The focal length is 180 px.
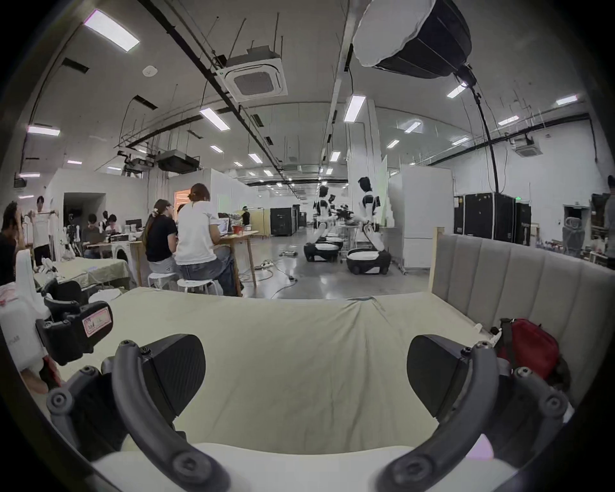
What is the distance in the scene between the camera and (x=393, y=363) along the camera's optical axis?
0.433 meters

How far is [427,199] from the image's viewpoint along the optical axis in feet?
8.094

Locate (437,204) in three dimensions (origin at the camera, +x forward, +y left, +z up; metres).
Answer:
(2.442, -2.111, 0.685)

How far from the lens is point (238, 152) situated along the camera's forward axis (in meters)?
7.206

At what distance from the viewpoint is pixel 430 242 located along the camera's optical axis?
2.582 meters

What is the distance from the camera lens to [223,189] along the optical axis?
679.1 centimetres

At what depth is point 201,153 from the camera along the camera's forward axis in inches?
252.12

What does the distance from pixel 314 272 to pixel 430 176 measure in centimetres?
251.3

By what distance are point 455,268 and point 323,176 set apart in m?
7.623

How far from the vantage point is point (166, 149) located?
16.821 ft

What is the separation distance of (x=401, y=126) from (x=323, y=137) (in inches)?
130.12

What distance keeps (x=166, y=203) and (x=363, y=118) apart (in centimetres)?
607.8

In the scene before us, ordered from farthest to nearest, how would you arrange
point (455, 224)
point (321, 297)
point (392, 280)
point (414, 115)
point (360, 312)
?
point (414, 115) → point (455, 224) → point (392, 280) → point (321, 297) → point (360, 312)

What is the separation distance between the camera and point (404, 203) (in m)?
2.597

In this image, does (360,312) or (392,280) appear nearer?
(360,312)

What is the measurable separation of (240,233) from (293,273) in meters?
1.356

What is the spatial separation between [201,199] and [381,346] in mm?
1622

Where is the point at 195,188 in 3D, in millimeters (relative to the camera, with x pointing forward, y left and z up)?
(1368, 988, 507)

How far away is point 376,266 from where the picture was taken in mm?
2657

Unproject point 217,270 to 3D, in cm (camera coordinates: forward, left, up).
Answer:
(136.8, 74.1, -19.6)

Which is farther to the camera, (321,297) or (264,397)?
(321,297)

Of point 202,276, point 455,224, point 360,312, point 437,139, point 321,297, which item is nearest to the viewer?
point 360,312

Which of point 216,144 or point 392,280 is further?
point 216,144
